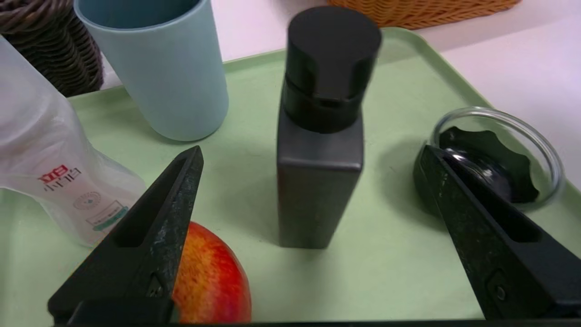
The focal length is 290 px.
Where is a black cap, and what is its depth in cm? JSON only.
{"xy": [333, 34], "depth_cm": 10.2}
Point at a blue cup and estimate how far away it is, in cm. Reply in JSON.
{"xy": [154, 34], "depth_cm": 14.9}
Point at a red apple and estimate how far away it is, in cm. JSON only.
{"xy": [210, 298], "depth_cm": 11.8}
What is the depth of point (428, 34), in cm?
33.1
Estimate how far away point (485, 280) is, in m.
0.084
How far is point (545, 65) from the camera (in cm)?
30.5
